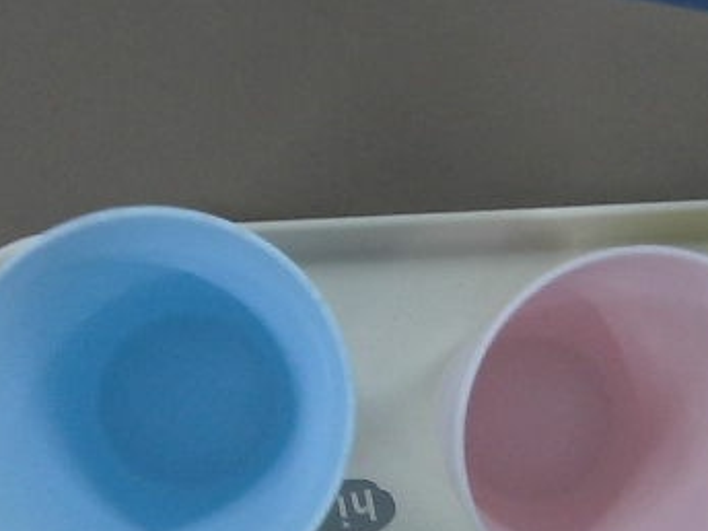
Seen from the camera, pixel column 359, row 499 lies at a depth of 10 inches.
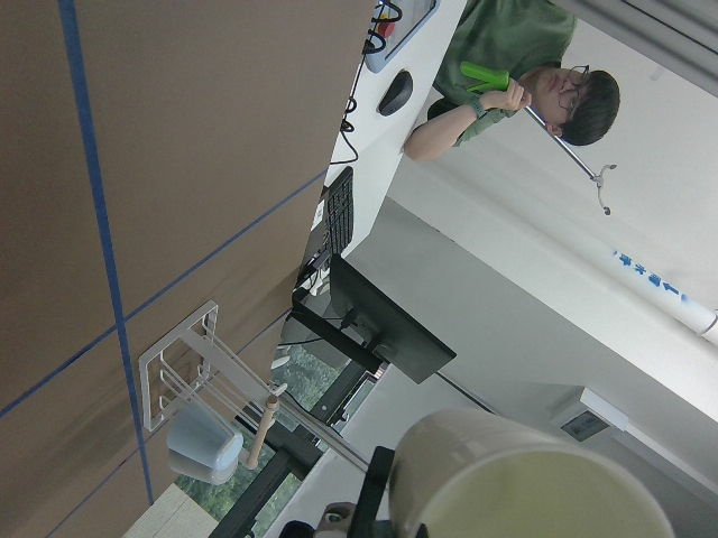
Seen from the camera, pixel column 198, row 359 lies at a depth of 34 inches.
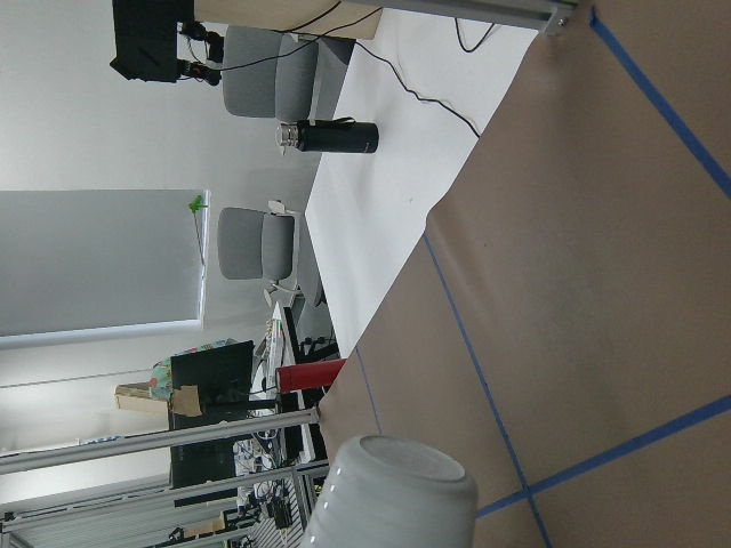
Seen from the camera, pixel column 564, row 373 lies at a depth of 22 inches.
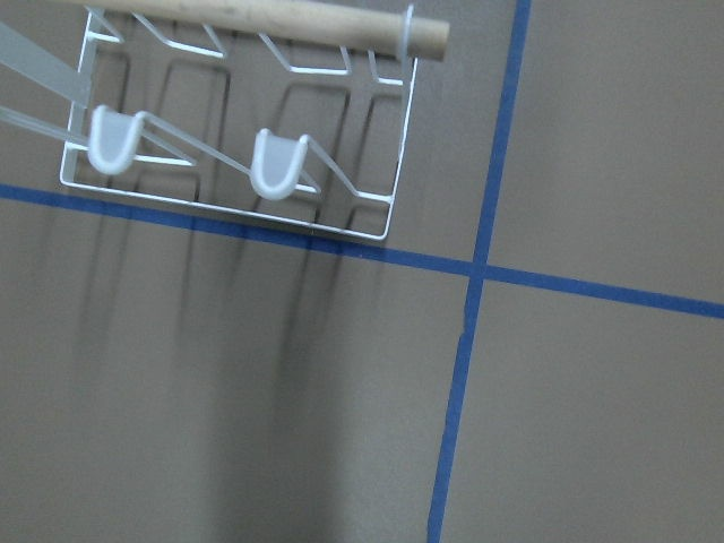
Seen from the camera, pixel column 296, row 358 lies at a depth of 14 inches.
